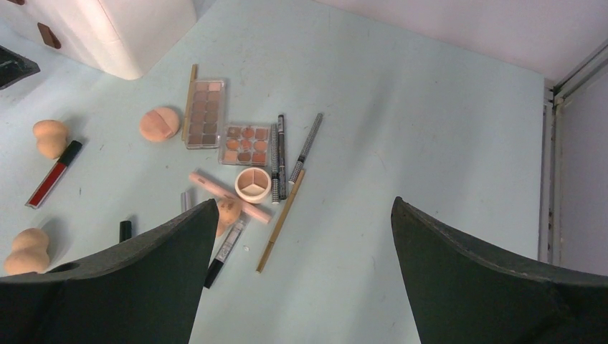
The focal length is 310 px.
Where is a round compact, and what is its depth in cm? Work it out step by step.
Pixel: (252, 184)
Edge pixels: (235, 185), (271, 185)
Apparent span = 271 - 235 = 36 px
Physical span ≈ 4.8 cm
Distance = focal length * physical span / apparent span = 310 * 4.8 / 36 = 41.3 cm
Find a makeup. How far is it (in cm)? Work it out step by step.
Pixel: (34, 202)
Edge pixels: (31, 207), (78, 142)
Apparent span = sqrt((78 - 31)^2 + (207 - 142)^2) = 80 px
Physical span ≈ 10.3 cm
Distance = focal length * physical span / apparent span = 310 * 10.3 / 80 = 39.9 cm
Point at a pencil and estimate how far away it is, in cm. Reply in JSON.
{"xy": [300, 177], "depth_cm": 44.1}
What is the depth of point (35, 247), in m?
0.35
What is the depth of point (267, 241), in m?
0.40
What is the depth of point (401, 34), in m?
0.60
